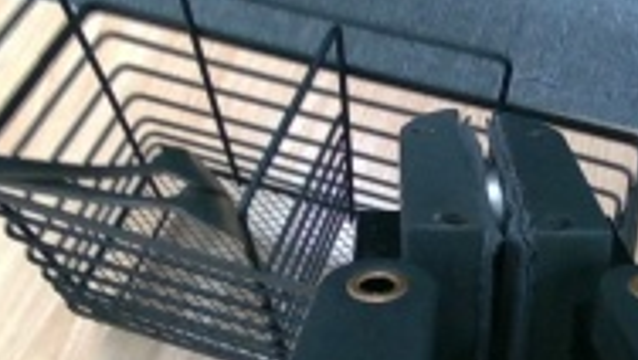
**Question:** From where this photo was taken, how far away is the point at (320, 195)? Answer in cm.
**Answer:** 34.0

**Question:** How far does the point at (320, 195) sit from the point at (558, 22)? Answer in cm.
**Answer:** 108.0

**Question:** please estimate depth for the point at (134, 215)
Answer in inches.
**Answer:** 14.5

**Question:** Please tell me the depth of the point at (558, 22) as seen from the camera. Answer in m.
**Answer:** 1.286

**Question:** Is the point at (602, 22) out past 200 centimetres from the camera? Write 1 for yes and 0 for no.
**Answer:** 0

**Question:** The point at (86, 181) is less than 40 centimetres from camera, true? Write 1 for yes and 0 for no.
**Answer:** 1

